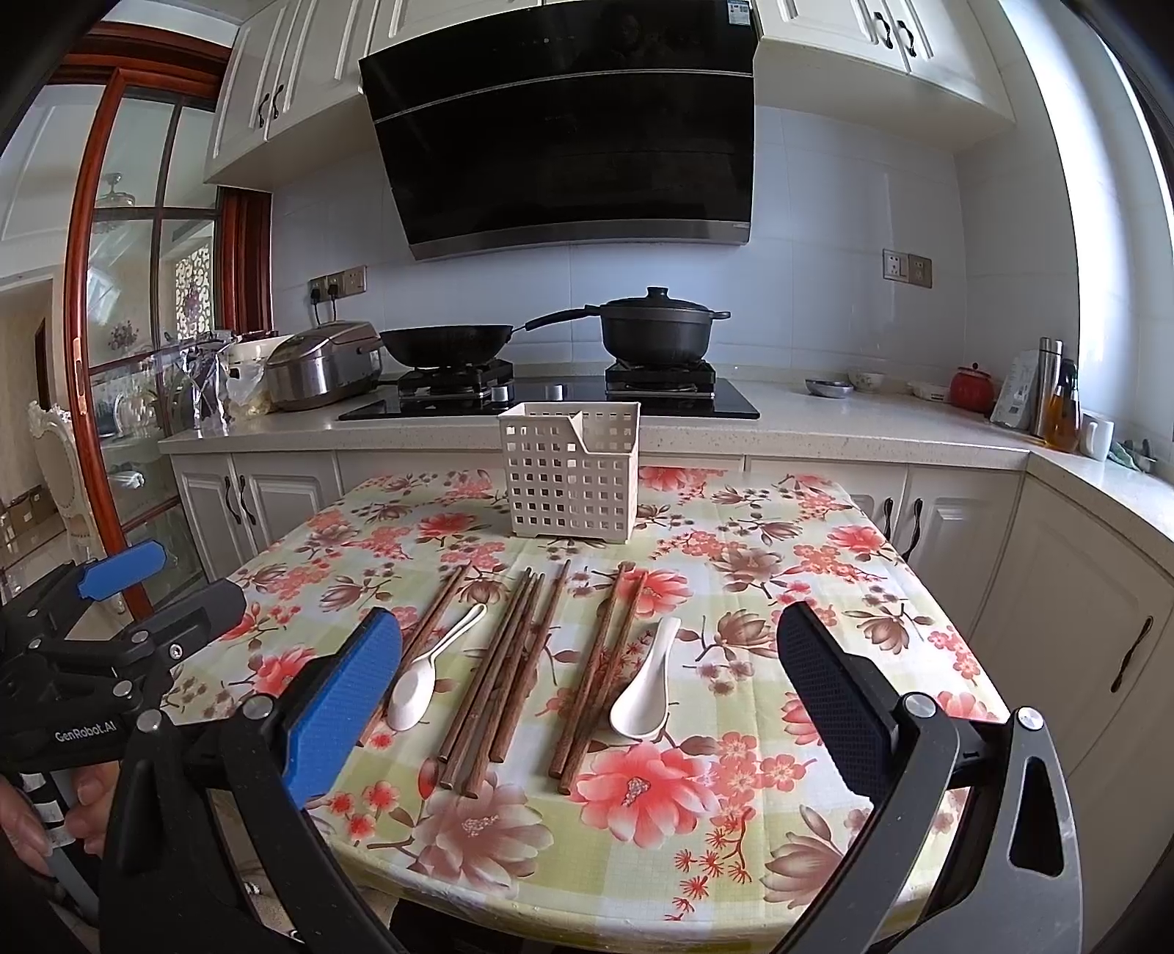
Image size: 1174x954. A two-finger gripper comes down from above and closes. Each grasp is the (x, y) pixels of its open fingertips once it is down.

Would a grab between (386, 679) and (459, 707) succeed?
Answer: Yes

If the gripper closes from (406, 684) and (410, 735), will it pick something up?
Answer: No

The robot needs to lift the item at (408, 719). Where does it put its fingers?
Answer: [[386, 683], [451, 716]]

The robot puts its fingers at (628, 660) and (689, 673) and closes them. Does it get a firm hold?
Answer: Yes

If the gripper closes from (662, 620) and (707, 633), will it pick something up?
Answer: No

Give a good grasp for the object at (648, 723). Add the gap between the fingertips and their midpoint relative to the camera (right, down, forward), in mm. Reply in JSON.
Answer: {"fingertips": [[621, 675], [689, 696]], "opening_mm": 53, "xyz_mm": [47, 144, 302]}

